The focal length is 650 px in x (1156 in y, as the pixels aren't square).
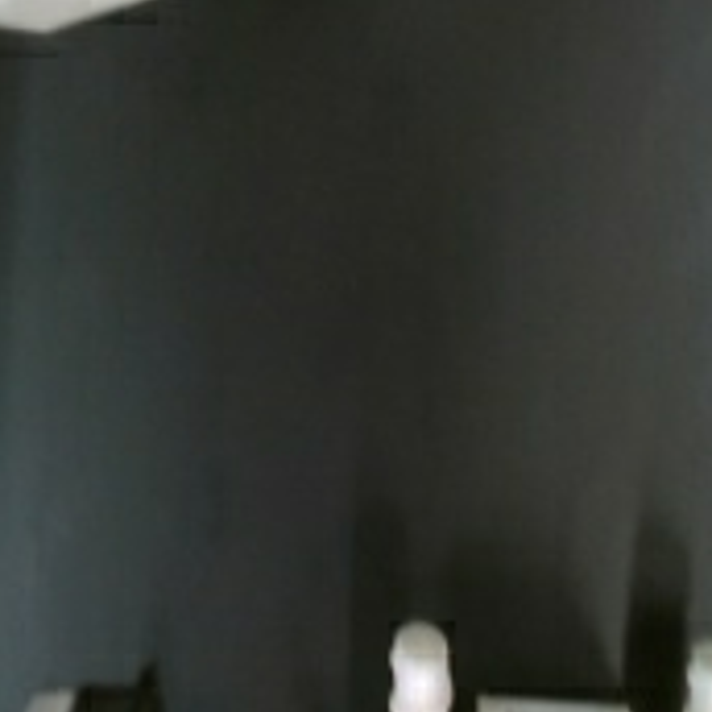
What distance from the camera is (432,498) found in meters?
0.163

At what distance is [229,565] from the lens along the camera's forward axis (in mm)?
168

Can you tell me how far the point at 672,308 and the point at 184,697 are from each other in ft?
0.444

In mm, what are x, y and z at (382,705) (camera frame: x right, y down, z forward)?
(7, 52, 171)

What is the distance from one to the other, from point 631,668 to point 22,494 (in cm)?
15.7

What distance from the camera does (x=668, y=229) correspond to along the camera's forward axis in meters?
0.153

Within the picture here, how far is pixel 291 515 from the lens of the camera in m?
0.166

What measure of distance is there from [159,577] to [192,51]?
0.242ft

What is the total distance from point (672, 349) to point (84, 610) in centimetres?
15.2

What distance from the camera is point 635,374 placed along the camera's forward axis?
6.19 inches

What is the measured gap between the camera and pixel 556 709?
0.535 feet

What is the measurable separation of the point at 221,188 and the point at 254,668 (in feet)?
0.229

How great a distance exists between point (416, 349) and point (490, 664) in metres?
0.051

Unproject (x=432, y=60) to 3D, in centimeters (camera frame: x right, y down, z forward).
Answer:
(1.8, -3.8, 15.1)

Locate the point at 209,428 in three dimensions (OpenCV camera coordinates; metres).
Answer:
(-0.036, 0.010, 0.164)

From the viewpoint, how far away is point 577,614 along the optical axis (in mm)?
166

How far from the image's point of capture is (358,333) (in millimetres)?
159

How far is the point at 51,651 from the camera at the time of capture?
17.3cm
